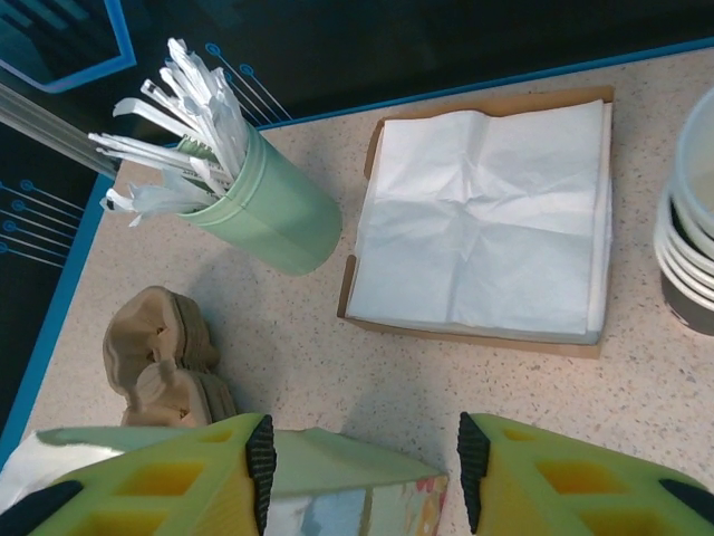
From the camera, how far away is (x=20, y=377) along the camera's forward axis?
71.4 centimetres

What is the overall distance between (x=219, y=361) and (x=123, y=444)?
1.124 ft

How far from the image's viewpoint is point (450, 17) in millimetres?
409

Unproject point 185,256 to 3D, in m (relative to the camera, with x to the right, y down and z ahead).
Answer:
(-0.239, -0.022, 0.602)

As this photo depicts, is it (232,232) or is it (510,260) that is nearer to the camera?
(510,260)

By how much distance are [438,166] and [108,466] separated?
0.370 metres

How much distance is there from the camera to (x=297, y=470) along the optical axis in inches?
8.96

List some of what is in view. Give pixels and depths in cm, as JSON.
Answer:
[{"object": "table", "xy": [291, 336], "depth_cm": 47.4}]

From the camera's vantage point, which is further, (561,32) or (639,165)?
(561,32)

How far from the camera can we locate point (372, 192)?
1.409ft

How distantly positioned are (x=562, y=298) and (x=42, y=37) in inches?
26.24

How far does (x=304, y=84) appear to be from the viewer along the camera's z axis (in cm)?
53.8

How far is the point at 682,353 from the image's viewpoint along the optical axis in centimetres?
30.8

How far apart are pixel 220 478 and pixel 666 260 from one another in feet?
0.825

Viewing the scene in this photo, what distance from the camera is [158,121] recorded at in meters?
0.392

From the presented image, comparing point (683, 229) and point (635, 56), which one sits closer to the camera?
point (683, 229)

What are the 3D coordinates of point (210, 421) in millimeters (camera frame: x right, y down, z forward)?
(-133, 134, 390)

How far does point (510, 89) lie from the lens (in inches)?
17.79
